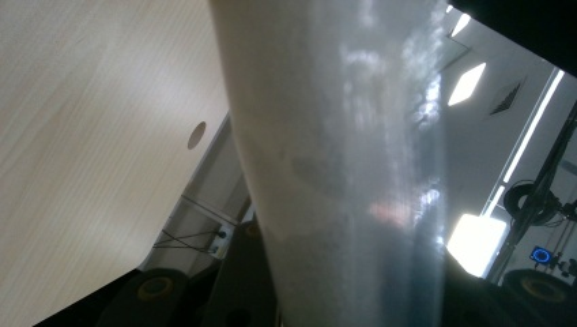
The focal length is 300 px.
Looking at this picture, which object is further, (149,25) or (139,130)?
(139,130)

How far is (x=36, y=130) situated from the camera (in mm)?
190

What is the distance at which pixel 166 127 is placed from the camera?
36.3cm

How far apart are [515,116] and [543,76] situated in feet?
1.337

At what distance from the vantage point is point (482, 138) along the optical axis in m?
2.811

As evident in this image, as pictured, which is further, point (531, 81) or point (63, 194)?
point (531, 81)

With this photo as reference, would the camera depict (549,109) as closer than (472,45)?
Yes

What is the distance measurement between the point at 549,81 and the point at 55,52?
3.419 metres

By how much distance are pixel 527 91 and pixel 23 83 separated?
11.270 ft

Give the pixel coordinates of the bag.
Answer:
[340, 169]

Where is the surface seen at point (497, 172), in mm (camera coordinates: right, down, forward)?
(1839, 79, 2579)

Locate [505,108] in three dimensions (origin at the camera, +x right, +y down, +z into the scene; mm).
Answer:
(2029, -513, 2738)

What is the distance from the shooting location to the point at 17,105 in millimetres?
170

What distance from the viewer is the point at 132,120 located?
0.942 ft

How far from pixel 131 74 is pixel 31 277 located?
20.9 cm

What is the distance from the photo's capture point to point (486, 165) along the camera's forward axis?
267.4 cm

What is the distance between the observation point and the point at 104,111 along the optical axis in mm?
241

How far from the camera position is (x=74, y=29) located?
0.582ft
